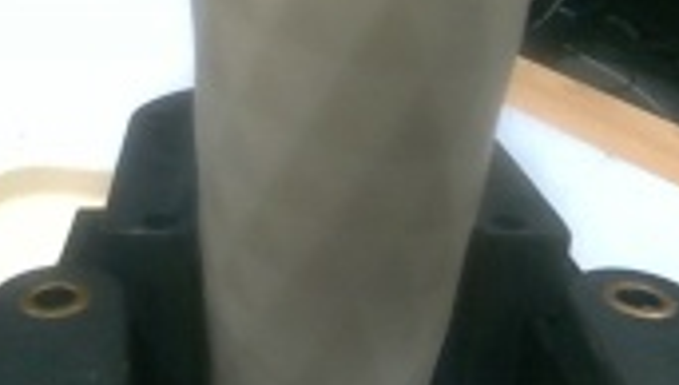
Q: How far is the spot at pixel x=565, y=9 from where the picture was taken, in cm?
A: It's about 198.0 cm away.
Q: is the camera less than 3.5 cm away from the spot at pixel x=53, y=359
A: No
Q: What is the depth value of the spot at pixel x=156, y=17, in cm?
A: I'd say 53.8 cm.
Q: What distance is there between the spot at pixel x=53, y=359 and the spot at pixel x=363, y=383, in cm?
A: That's roughly 2.6 cm.
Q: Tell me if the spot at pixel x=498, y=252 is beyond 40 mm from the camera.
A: Yes
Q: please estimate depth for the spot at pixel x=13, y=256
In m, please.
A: Somewhere near 0.332 m.
